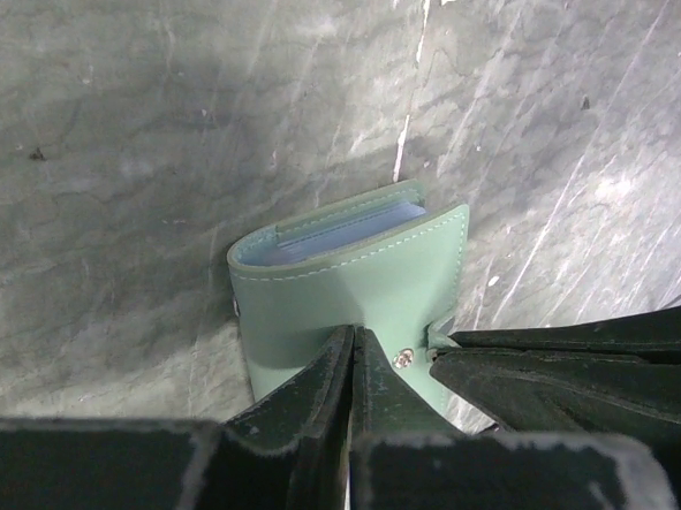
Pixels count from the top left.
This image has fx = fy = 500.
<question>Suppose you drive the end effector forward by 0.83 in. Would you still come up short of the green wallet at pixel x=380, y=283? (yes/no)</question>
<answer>no</answer>
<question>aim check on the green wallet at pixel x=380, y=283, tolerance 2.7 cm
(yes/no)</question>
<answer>yes</answer>
